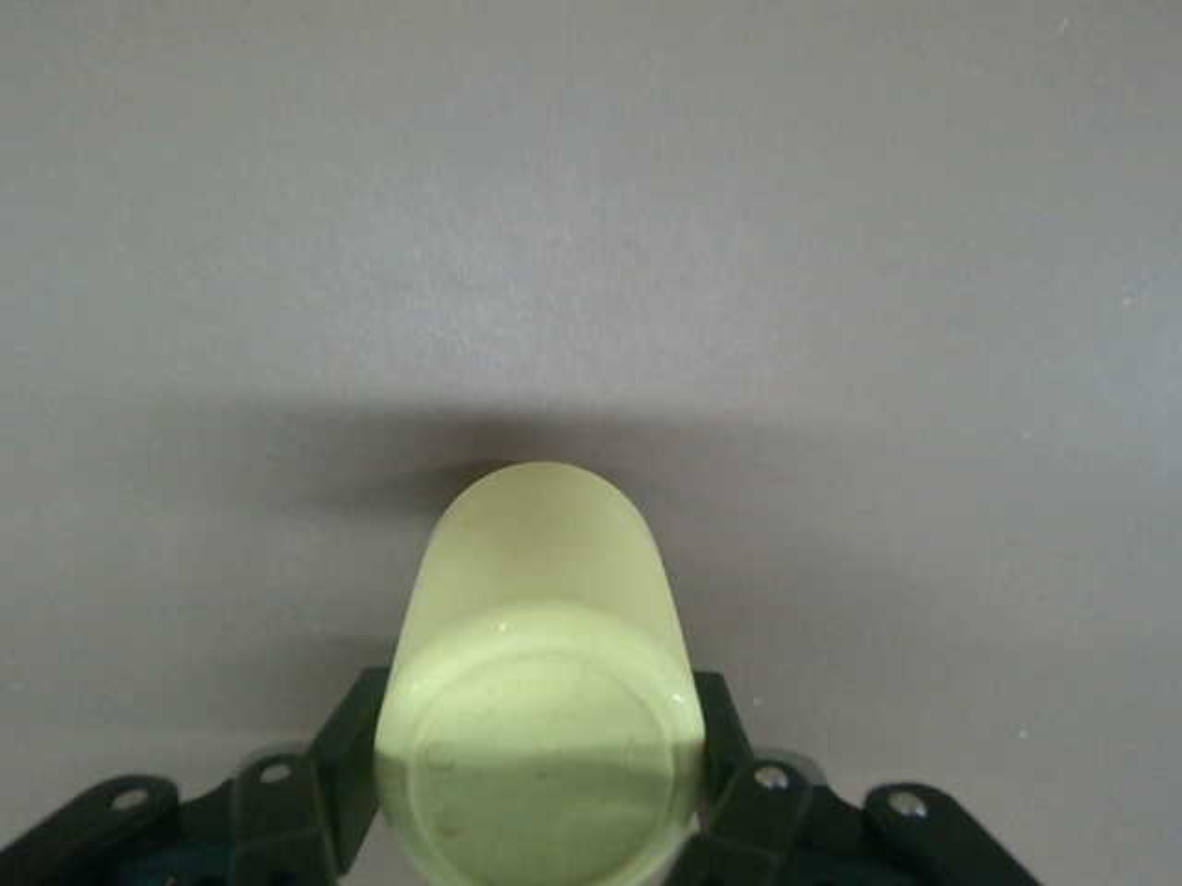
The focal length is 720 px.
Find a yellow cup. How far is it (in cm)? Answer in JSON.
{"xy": [540, 739], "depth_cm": 12.0}
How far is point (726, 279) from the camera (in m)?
0.20
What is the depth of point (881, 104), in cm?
20.4
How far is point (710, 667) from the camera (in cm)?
21.5
